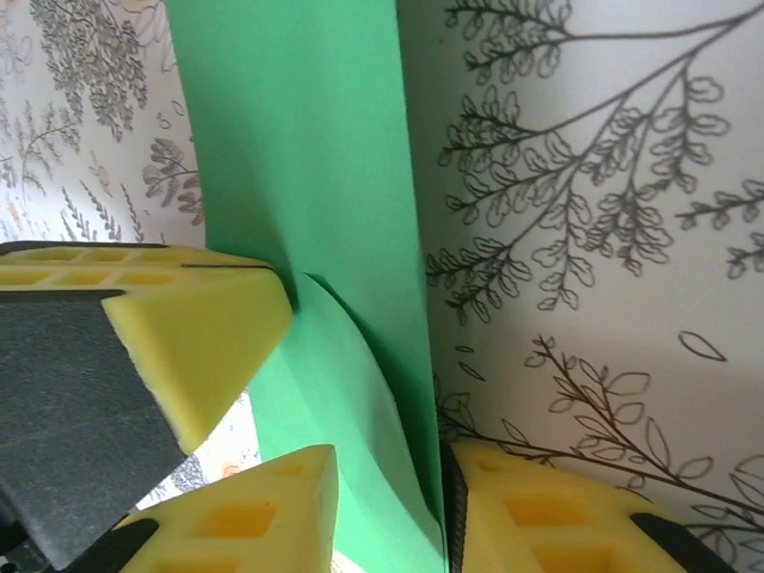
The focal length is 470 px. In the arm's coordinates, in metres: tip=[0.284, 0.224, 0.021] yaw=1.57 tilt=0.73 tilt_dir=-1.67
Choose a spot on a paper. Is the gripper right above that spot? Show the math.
Paper: at (346, 394)
Going straight down, the gripper lands at: (396, 459)
Offset right in the picture ~ -0.016 m
Offset up in the picture ~ 0.007 m
Picture right, in the arm's axes = (cos(yaw), sin(yaw)) = (cos(1.57), sin(1.57)) = (0.001, 1.000)
Picture up, in the arm's axes = (-sin(yaw), cos(yaw)) = (-1.000, 0.001)
Move = offset right * picture right + offset up * picture up = -0.016 * (0.001, 1.000) + 0.007 * (-1.000, 0.001) = (-0.007, -0.016) m
Target = tip + move = (0.284, 0.224) + (-0.007, -0.016) = (0.277, 0.208) m
Length of the move = sqrt((-0.007)**2 + (-0.016)**2) = 0.017 m
Lined up (within 0.02 m)? 0.017 < 0.02, so yes
